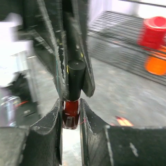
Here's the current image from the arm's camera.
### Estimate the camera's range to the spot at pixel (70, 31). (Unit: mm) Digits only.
113

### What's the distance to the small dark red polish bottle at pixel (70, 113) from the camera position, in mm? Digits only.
126

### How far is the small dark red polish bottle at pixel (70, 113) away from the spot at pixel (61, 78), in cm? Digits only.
3.7

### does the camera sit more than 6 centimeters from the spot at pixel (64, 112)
Yes.

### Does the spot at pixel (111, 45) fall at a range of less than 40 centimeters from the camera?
No.

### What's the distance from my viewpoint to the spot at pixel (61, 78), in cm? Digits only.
10.9

